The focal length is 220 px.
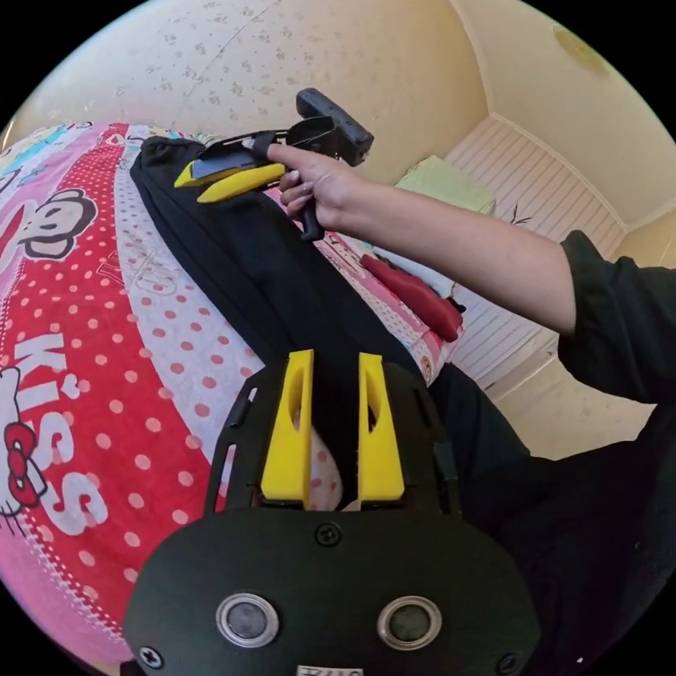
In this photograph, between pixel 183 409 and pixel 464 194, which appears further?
pixel 464 194

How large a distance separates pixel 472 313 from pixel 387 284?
77.25 inches

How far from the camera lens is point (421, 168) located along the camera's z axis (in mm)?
1793

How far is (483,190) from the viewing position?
1.599 metres

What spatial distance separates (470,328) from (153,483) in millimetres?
2561

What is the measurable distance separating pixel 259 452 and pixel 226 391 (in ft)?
0.272

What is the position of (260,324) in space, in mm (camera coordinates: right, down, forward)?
(-65, -12, 184)

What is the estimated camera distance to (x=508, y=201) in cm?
163.3

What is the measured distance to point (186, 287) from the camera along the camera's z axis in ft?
0.564

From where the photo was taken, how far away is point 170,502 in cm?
7.3

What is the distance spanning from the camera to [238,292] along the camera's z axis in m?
0.188

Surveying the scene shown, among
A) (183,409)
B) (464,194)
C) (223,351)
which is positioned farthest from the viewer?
(464,194)

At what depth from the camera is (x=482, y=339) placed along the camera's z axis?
211.0 centimetres

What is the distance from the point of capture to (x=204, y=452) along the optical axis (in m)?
0.101

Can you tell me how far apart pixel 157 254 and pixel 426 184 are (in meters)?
2.384

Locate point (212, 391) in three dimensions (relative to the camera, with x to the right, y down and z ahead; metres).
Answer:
(-0.080, 0.033, 0.128)

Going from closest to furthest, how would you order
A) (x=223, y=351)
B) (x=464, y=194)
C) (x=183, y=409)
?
(x=183, y=409) < (x=223, y=351) < (x=464, y=194)

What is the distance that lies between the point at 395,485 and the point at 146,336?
16.5cm

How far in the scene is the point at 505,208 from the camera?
5.476ft

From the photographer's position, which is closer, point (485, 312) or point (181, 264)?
point (181, 264)

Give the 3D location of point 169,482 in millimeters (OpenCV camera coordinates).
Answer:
(-85, 70, 79)

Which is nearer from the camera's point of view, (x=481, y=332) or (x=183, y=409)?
(x=183, y=409)

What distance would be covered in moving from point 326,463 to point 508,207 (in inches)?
105.03
